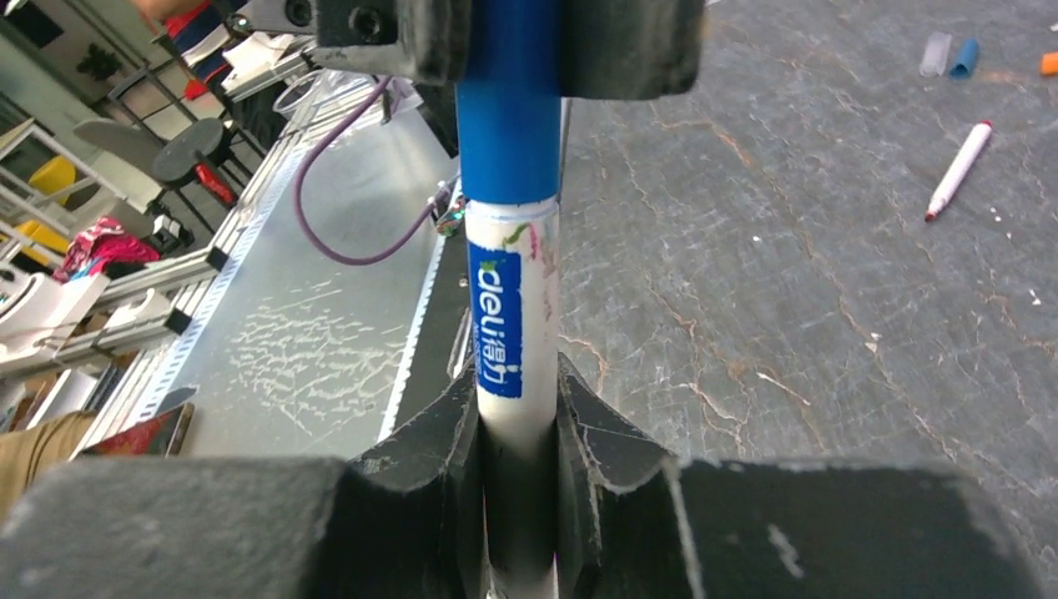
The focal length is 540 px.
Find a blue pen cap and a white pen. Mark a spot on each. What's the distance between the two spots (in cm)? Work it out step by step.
Blue pen cap: at (963, 65), depth ≈ 37.9 cm
White pen: at (975, 142), depth ≈ 33.9 cm
Gap in the image plane ≈ 7.1 cm
Depth gap = 37.9 - 33.9 = 4.0 cm
Distance = sqrt(gap in the image plane^2 + depth gap^2) = sqrt(7.1^2 + 4.0^2) = 8.1 cm
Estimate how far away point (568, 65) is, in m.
0.068
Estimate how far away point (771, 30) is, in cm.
52.0
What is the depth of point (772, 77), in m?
0.476
